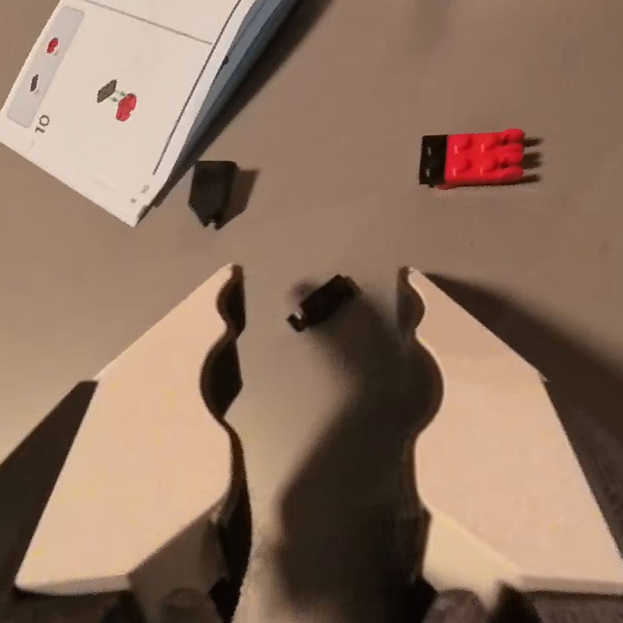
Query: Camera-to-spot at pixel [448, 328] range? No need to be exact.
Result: Roughly 4in.
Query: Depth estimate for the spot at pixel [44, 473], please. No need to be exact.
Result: Roughly 3in.
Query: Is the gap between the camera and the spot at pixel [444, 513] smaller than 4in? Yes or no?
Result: Yes.
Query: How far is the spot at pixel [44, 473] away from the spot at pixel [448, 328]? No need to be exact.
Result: Roughly 3in.
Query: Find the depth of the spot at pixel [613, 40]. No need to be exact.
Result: Roughly 6in.
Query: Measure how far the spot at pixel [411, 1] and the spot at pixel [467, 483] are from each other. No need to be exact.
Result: Roughly 7in.
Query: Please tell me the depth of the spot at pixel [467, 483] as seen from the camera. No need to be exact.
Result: Roughly 3in.
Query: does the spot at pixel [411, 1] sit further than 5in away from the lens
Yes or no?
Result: Yes.
